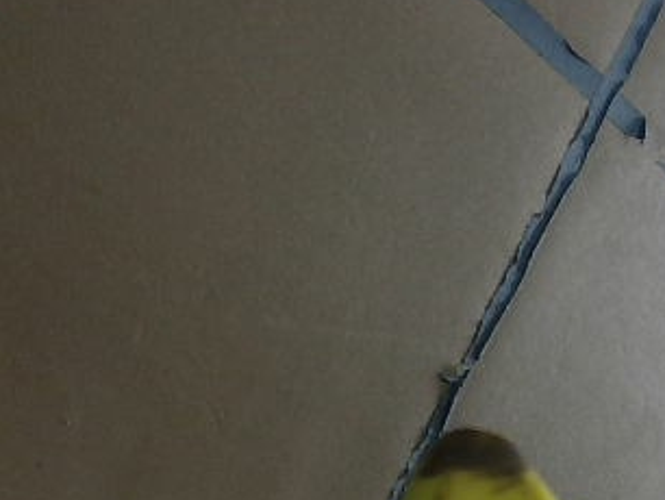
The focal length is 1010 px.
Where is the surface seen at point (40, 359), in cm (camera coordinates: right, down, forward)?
(-7.4, 2.8, 26.4)

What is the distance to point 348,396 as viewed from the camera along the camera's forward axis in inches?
12.36

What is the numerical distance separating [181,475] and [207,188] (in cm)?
8.2

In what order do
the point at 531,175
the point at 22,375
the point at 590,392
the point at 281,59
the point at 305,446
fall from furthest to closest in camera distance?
the point at 590,392 → the point at 531,175 → the point at 305,446 → the point at 281,59 → the point at 22,375

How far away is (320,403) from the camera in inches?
12.18

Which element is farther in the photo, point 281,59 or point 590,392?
point 590,392

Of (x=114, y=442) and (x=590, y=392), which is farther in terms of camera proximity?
(x=590, y=392)

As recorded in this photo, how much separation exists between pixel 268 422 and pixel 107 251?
0.072m

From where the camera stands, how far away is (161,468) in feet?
0.940

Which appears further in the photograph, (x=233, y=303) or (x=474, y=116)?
(x=474, y=116)

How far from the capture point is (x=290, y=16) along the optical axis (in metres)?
0.282

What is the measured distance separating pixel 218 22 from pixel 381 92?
2.15 inches

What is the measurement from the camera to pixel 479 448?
0.148 m

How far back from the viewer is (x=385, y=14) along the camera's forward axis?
296 mm

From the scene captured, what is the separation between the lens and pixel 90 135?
0.260 metres

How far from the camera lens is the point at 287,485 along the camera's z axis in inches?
12.15

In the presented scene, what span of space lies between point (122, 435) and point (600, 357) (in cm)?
18.1

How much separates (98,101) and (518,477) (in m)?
0.168

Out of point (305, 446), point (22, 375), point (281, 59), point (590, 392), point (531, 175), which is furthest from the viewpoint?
point (590, 392)

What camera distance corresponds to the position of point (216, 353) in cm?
28.9

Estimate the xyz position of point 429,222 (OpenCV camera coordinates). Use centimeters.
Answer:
(3.1, -0.9, 31.8)

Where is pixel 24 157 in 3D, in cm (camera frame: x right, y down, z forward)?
(-7.4, -2.2, 25.3)

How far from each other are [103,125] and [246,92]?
4.0 cm
